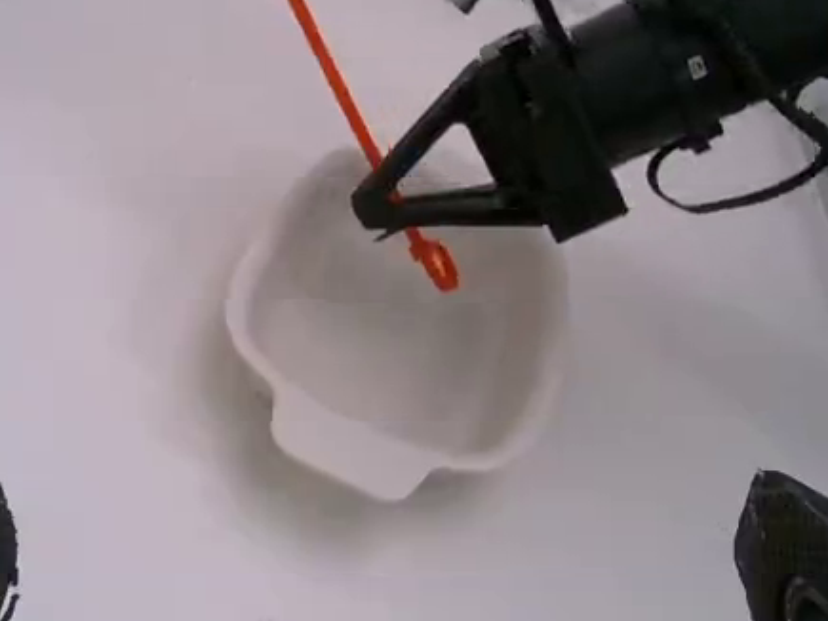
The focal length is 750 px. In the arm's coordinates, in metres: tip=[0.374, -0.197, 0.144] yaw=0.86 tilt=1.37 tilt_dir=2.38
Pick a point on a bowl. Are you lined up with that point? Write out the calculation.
Bowl: pixel (320, 452)
Going straight down, the gripper lands: below the picture
Offset right in the picture ≈ 0.016 m
Offset up in the picture ≈ 0.107 m
Picture right, in the arm's axes = (cos(yaw), sin(yaw)) = (cos(0.86), sin(0.86)) = (0.652, 0.758)
Picture up, in the arm's axes = (-sin(yaw), cos(yaw)) = (-0.758, 0.652)
Move = offset right × picture right + offset up × picture up = 0.016 × (0.652, 0.758) + 0.107 × (-0.758, 0.652) = (-0.071, 0.082) m
New position = tip + move = (0.374, -0.197) + (-0.071, 0.082) = (0.303, -0.115) m
Distance to move = √((-0.071)² + 0.082²) = 0.108 m
Lined up (within 0.02 m)? 0.108 ≥ 0.02, so no
